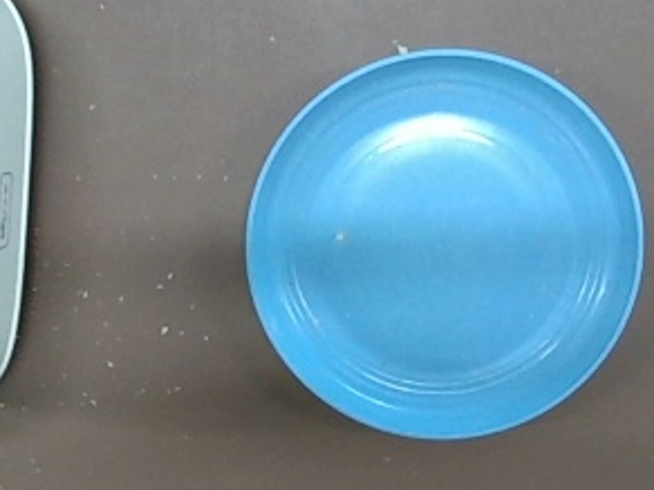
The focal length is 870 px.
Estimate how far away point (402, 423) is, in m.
0.455
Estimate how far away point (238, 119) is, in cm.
45.0
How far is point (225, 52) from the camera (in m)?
0.444
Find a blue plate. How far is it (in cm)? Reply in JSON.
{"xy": [446, 229], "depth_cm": 45.2}
